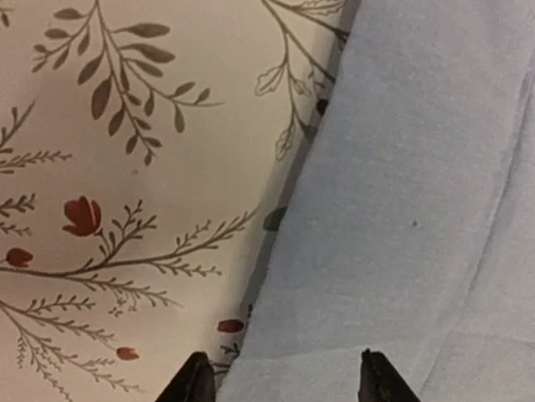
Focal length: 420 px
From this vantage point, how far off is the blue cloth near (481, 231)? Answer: Approx. 161 millimeters
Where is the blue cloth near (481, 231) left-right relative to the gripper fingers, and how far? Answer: 82 millimeters right
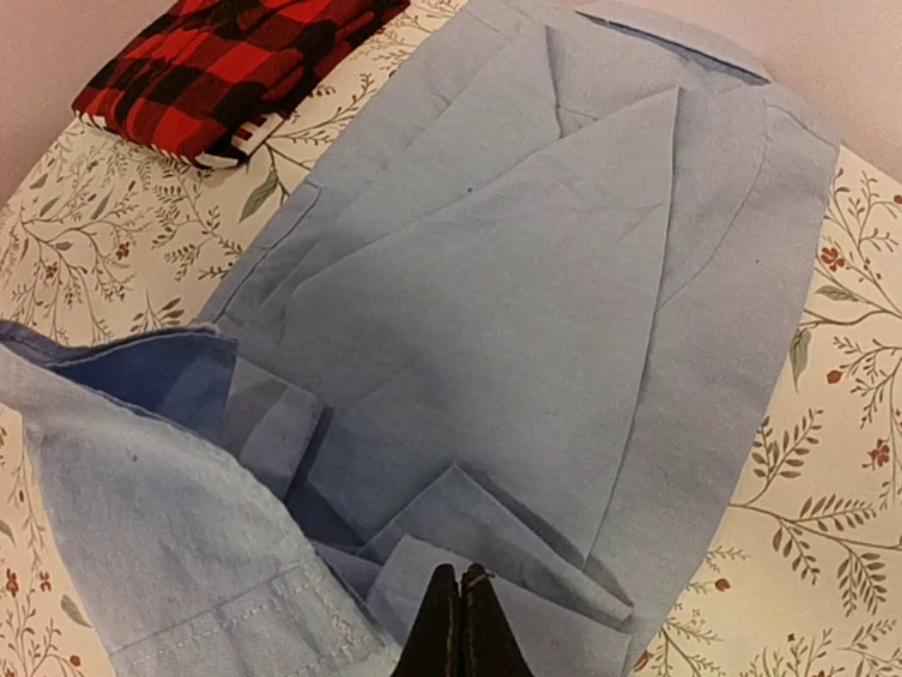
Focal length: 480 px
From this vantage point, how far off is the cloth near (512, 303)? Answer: Approx. 203 millimeters
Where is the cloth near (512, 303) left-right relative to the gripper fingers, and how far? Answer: 24 millimeters right
